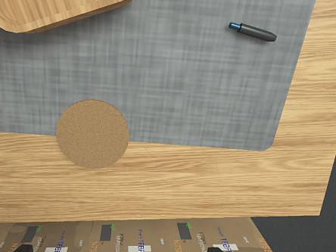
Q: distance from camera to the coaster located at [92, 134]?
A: approx. 0.322 m
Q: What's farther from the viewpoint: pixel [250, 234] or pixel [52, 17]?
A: pixel [250, 234]
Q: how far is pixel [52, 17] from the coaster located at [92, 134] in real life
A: approx. 0.135 m
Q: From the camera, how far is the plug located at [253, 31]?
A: approx. 0.308 m
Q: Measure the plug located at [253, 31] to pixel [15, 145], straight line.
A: approx. 0.300 m
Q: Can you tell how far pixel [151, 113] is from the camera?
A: approx. 0.328 m
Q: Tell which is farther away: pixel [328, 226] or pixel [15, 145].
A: pixel [328, 226]
